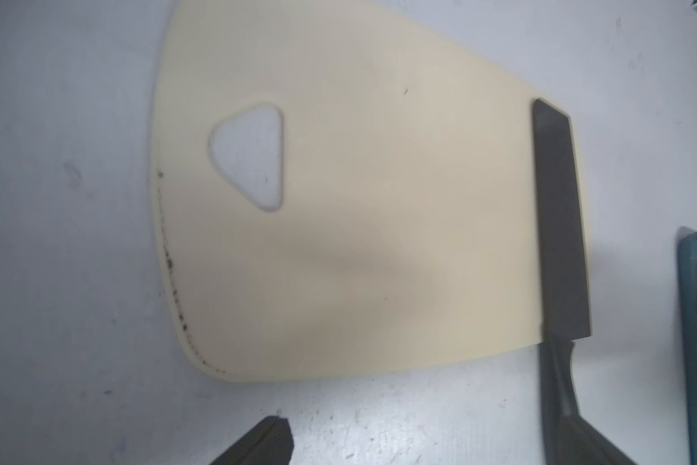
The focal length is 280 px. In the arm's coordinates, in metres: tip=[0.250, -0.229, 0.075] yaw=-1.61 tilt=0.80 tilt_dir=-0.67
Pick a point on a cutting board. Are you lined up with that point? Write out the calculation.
Cutting board: pixel (385, 276)
Spot straight below the gripper: (332, 368)
Offset right in the image ≈ 0.029 m
Offset up in the image ≈ 0.044 m
Image right, in the arm's axes = (cos(yaw), sin(yaw)) = (cos(-1.61), sin(-1.61)) = (-0.039, -0.999)
Image up, in the arm's axes = (-sin(yaw), cos(yaw)) = (0.999, -0.039)
Move = offset right · image right + offset up · image up = 0.029 · (-0.039, -0.999) + 0.044 · (0.999, -0.039) = (0.043, -0.031) m
Goal = tip + move = (0.250, -0.229) + (0.043, -0.031) = (0.293, -0.260) m
Distance to move = √(0.043² + (-0.031)²) = 0.053 m
Lined up (within 0.02 m)? 0.053 ≥ 0.02, so no
